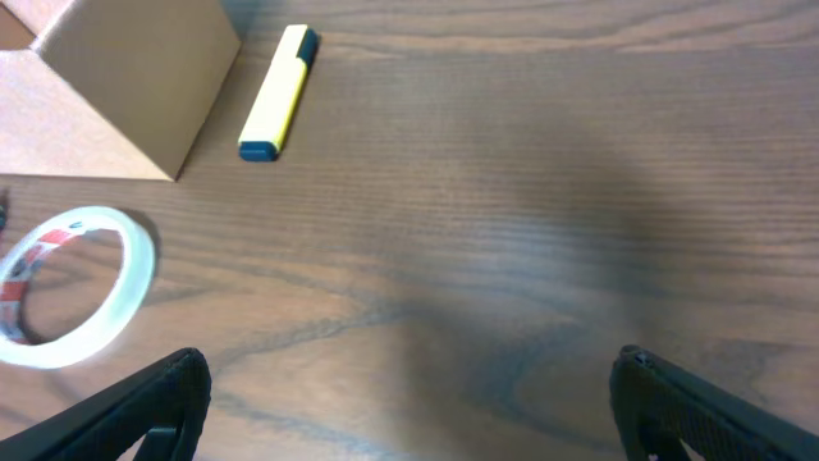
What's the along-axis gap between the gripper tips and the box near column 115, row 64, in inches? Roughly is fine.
I'd say 6 in.

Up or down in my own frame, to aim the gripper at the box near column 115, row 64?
Shift up.

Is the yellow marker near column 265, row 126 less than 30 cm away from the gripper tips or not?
Yep

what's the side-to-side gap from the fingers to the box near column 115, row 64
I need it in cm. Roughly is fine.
Best guess: 15 cm to the left.

